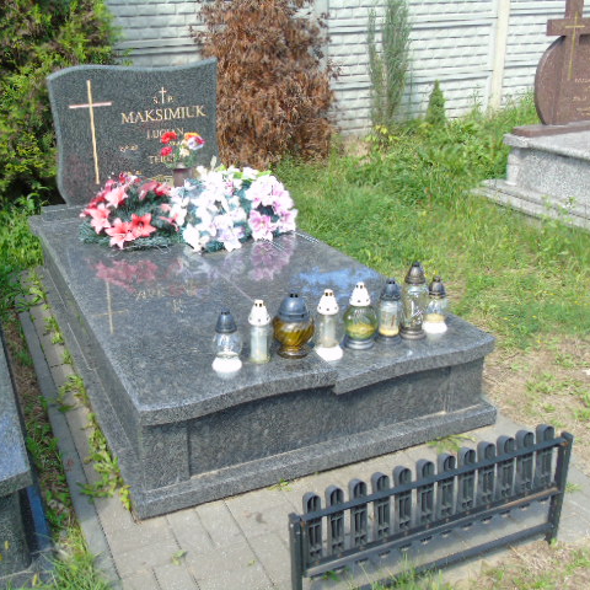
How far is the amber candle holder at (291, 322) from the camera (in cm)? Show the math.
Opposite edges: (293, 292), (293, 359)
True span ≈ 22.8 cm
Apparent span = 359 − 292 = 67 px
Focal length ≈ 660 px
Distance = focal length × true span ÷ apparent span = 660 × 22.8 ÷ 67 = 224.6 cm
